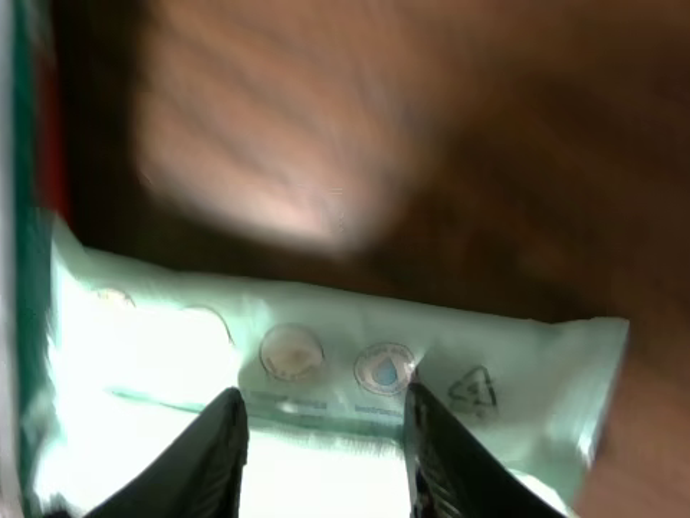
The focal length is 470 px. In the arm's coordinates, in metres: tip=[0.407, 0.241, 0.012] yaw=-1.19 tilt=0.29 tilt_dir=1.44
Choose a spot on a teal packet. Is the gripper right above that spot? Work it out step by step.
Teal packet: at (166, 337)
Spot straight below the gripper: (323, 408)
Offset right in the image ≈ -0.034 m
Offset up in the image ≈ 0.014 m
Image right, in the arm's axes = (cos(yaw), sin(yaw)) = (cos(-1.19), sin(-1.19)) = (0.372, -0.928)
Image up, in the arm's axes = (-sin(yaw), cos(yaw)) = (0.928, 0.372)
Move = offset right × image right + offset up × image up = -0.034 × (0.372, -0.928) + 0.014 × (0.928, 0.372) = (0.000, 0.037) m
Target = tip + move = (0.407, 0.241) + (0.000, 0.037) = (0.407, 0.278) m
Length of the move = √(0.000² + 0.037²) = 0.037 m
Lined up (within 0.02 m)? 0.037 ≥ 0.02, so no
